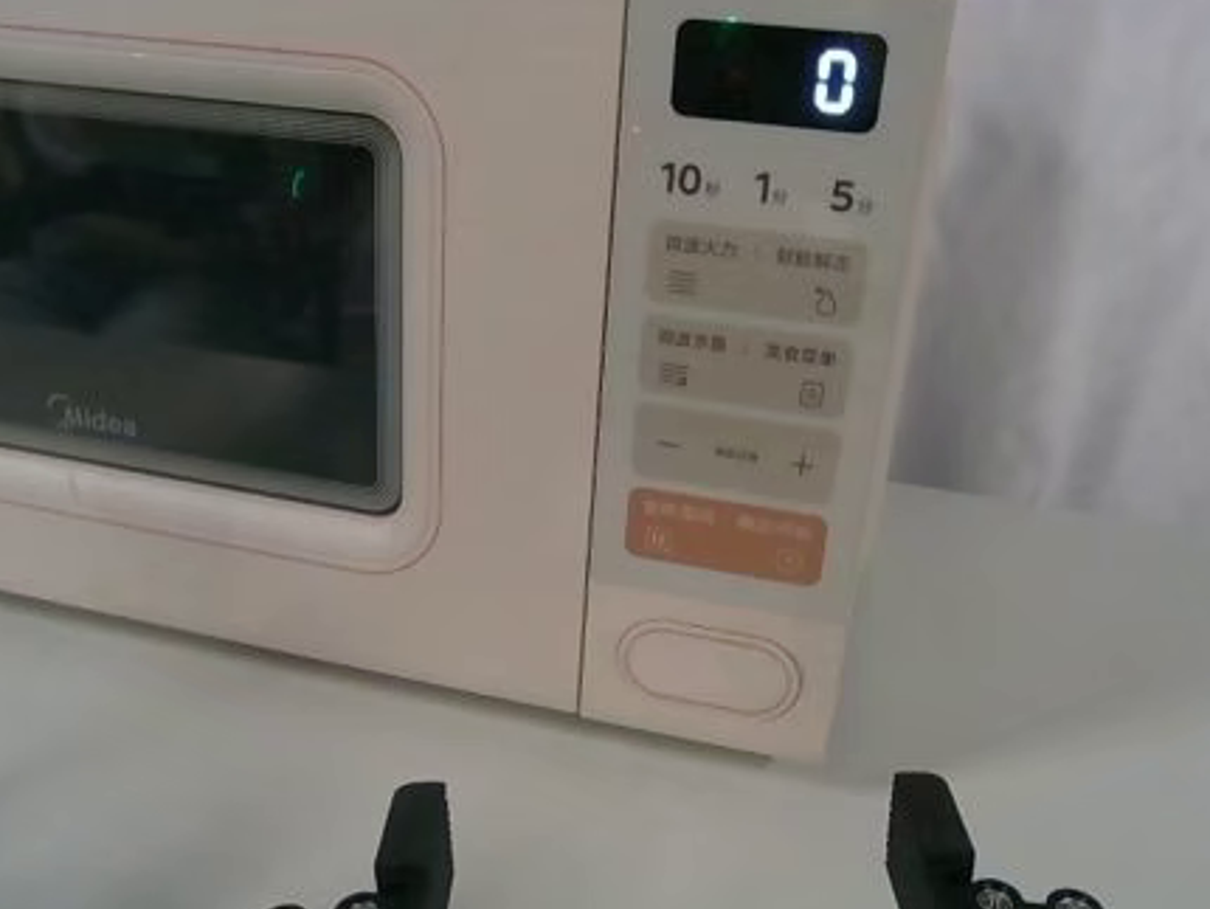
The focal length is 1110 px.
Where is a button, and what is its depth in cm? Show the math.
Location: (685, 662)
Endpoints: (621, 651), (798, 685)
Apparent size = sqrt((798 - 621)^2 + (685 - 651)^2) = 180 px
Real size ≈ 5.6 cm
Distance from the camera = focal length * real size / apparent size = 1110 * 5.6 / 180 = 34.5 cm
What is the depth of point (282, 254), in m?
0.340
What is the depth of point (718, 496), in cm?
32.6
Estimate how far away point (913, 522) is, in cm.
55.7
